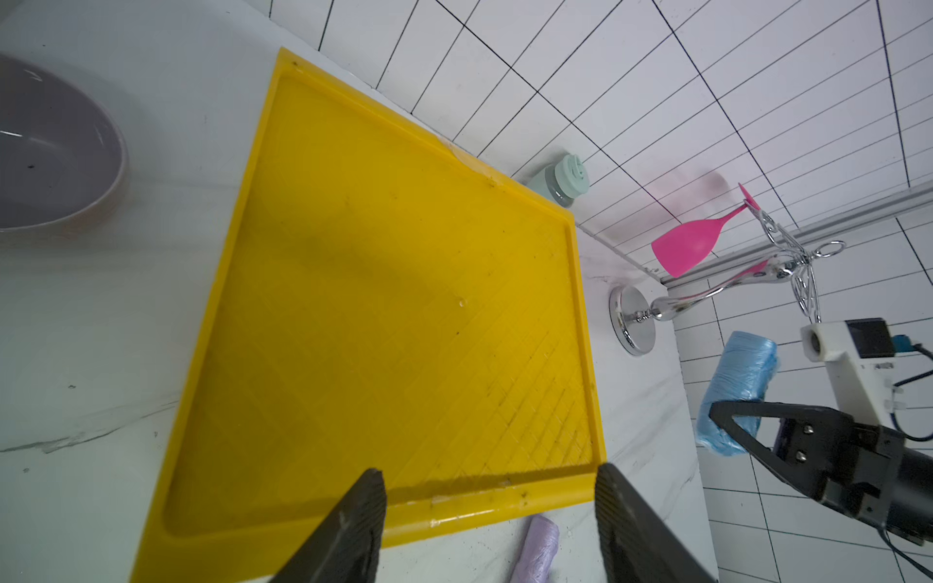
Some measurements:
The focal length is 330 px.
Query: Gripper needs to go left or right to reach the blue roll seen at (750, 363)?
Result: Right
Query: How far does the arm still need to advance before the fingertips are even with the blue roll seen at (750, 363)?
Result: 177 mm
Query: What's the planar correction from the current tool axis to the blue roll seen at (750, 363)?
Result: Right 244 mm / down 100 mm
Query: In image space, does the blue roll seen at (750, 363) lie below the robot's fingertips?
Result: No
